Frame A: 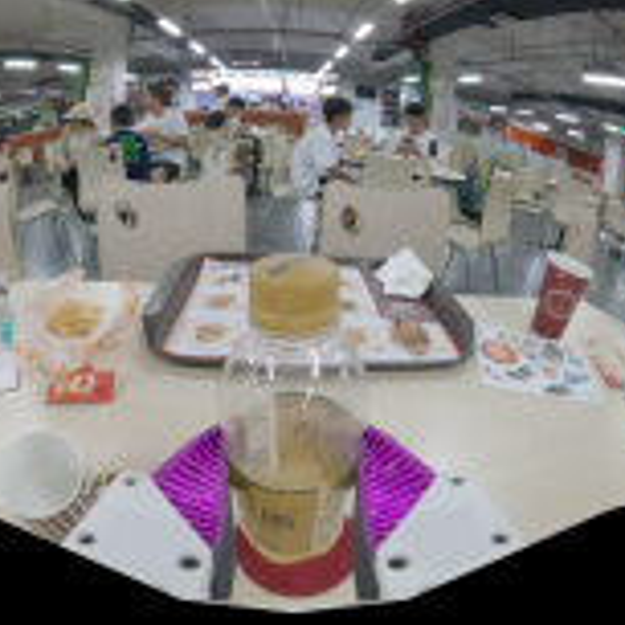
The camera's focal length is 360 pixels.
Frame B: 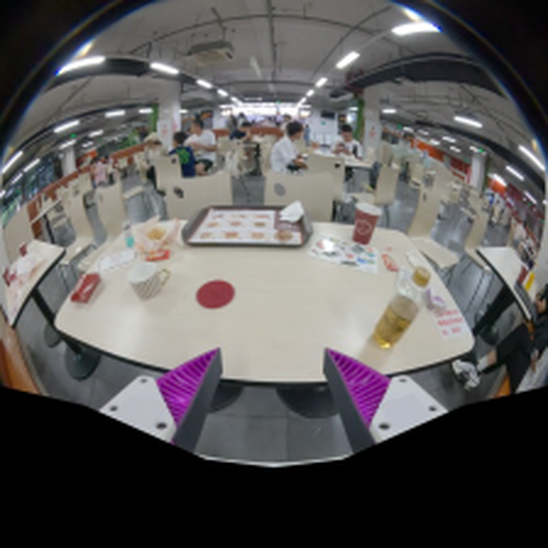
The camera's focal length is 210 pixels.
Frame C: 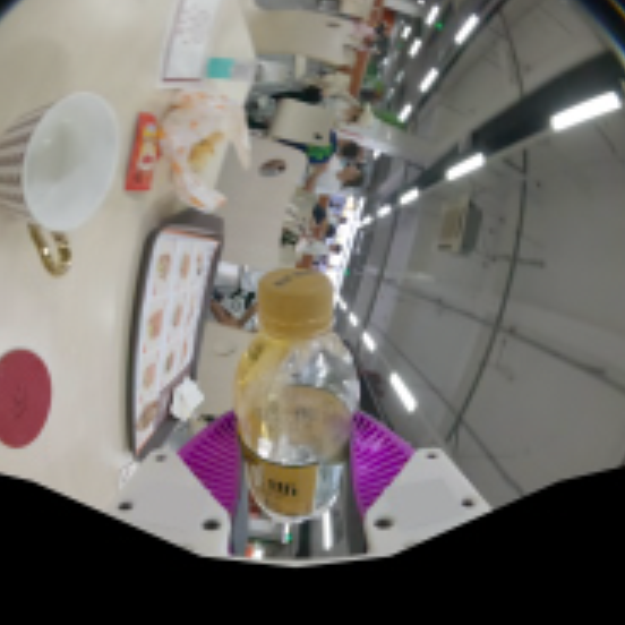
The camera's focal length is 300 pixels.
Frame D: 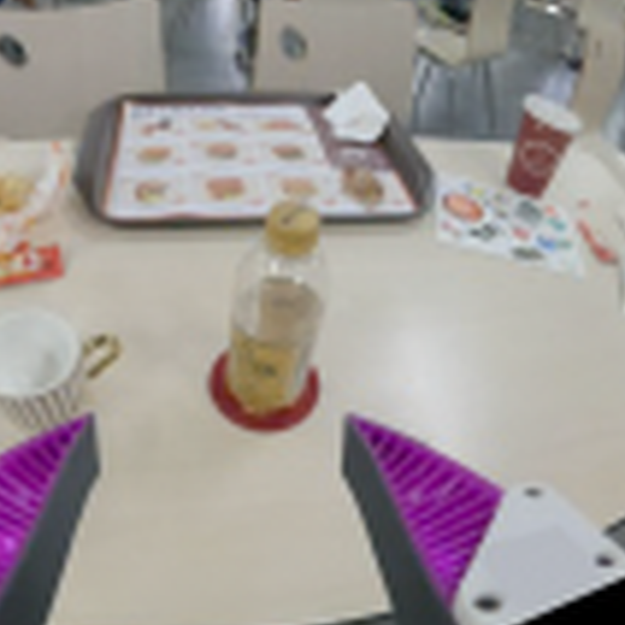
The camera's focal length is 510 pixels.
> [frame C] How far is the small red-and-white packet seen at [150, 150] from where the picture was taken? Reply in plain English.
Approximately 24.1 cm.
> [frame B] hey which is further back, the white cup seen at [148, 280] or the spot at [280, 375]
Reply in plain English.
The white cup seen at [148, 280] sits farther back.
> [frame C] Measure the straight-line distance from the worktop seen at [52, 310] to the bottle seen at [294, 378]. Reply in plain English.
Best guess: 22.4 cm.
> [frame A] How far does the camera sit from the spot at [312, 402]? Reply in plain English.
It's roughly 9.5 cm from the lens.
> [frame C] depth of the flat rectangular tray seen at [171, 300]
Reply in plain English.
Depth: 42.7 cm.
